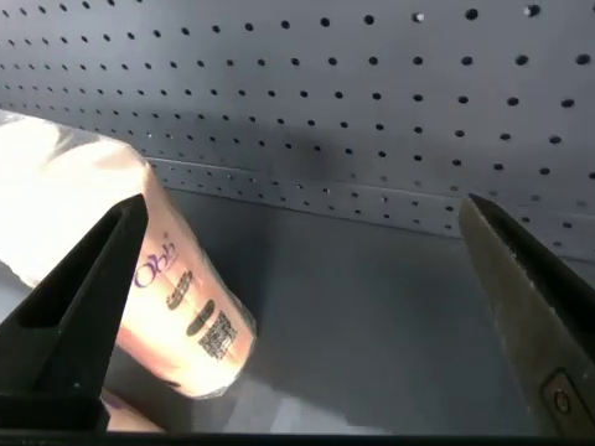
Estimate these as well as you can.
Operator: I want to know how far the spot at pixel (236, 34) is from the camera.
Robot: ~0.246 m
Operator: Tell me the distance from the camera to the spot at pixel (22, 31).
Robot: ~0.319 m
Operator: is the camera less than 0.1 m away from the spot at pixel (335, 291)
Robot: no
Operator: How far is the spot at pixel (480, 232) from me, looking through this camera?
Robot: ~0.112 m
